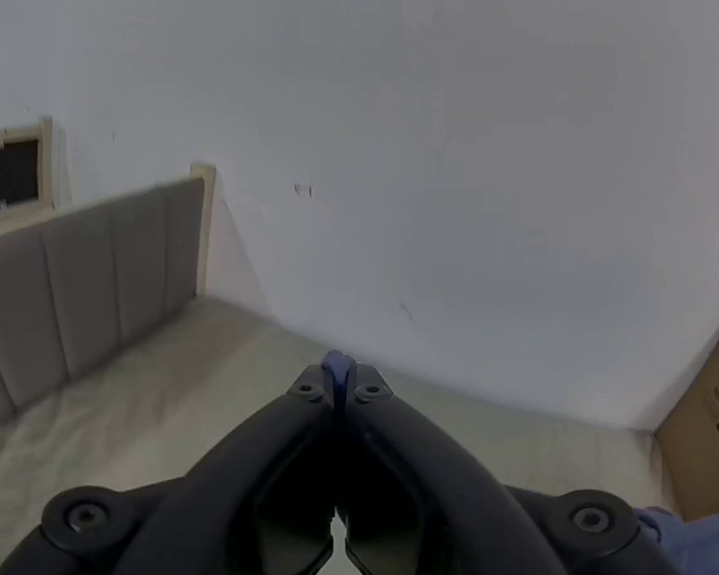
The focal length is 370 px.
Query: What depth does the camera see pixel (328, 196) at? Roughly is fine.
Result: 0.85m.
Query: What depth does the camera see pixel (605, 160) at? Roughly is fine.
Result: 0.65m.
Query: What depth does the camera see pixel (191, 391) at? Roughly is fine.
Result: 0.72m.
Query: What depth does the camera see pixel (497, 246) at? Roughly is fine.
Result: 0.80m.
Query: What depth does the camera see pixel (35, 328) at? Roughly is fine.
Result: 0.50m.
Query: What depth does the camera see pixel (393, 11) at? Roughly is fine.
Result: 0.63m.
